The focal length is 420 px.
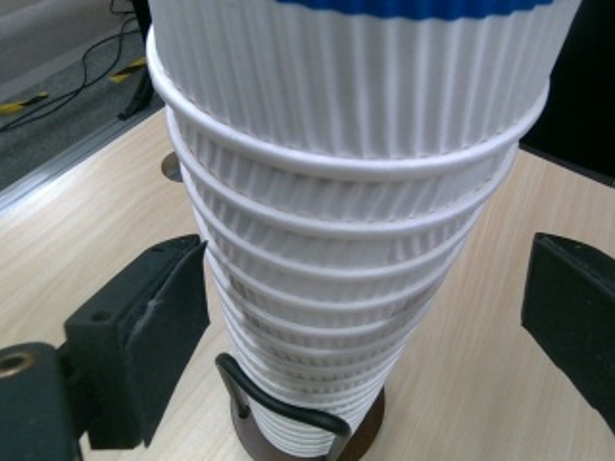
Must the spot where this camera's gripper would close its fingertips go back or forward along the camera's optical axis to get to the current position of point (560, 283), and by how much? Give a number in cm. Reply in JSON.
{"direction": "back", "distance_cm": 4.0}

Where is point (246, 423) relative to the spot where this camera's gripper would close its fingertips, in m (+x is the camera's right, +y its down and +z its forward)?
(-0.054, 0.120, 0.163)

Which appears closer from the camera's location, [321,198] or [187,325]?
[321,198]

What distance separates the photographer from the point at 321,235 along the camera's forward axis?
2.69 inches

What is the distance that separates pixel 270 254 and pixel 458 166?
0.121 ft

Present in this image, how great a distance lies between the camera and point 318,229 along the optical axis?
6.8cm

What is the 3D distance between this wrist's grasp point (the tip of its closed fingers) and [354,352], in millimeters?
31

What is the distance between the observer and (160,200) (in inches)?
15.85

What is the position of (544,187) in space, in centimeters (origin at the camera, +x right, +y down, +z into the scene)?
(26.8, -4.9, 45.7)

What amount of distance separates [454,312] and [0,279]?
372 millimetres

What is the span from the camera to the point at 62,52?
169.7 centimetres

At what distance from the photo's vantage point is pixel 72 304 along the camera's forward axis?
332mm

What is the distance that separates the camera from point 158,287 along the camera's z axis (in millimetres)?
79

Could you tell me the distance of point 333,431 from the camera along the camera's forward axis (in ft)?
0.572

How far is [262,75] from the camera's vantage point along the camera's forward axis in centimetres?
6.0

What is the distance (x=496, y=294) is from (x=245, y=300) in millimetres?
325

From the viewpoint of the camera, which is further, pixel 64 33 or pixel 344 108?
pixel 64 33

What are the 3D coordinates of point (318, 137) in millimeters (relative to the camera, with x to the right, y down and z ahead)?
(2, -14, 65)

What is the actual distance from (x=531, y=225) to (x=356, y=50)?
0.429 m

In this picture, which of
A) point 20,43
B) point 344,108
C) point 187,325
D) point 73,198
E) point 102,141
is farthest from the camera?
point 20,43

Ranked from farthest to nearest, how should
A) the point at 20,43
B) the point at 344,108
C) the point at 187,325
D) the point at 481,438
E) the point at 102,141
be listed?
1. the point at 20,43
2. the point at 102,141
3. the point at 481,438
4. the point at 187,325
5. the point at 344,108

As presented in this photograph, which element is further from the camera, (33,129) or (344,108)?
(33,129)

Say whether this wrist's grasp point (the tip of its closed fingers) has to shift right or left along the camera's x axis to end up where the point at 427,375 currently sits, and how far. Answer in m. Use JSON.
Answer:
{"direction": "right", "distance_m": 0.077}

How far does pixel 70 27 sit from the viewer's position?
169.3cm

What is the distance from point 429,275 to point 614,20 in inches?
27.35

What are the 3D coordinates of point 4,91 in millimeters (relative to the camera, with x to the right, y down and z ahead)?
(-1074, -495, 1519)
